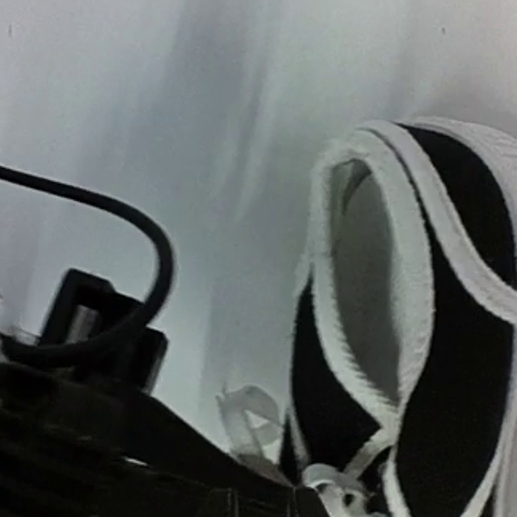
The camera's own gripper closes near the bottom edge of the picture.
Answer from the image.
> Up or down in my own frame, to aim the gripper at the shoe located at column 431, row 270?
up
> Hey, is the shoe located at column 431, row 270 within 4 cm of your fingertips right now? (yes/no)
no
